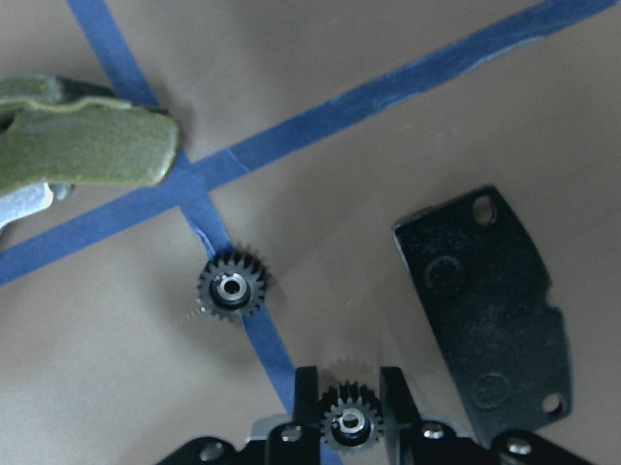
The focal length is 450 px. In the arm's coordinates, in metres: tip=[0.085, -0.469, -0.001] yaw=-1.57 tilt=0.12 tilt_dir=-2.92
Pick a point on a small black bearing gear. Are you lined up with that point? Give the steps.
Small black bearing gear: pixel (231, 281)
Going straight down, the gripper lands at: (347, 394)
Offset right in the image: about -0.039 m
Offset up in the image: about 0.045 m
Image right, in the arm's axes = (cos(yaw), sin(yaw)) = (cos(-1.57), sin(-1.57)) = (0.001, -1.000)
Image up, in the arm's axes = (-sin(yaw), cos(yaw)) = (1.000, 0.001)
Move = offset right * image right + offset up * image up = -0.039 * (0.001, -1.000) + 0.045 * (1.000, 0.001) = (0.045, 0.039) m
New position = tip + move = (0.085, -0.469) + (0.045, 0.039) = (0.130, -0.430) m
Length of the move = sqrt(0.045^2 + 0.039^2) = 0.060 m
Lined up (within 0.02 m)? 0.060 >= 0.02, so no
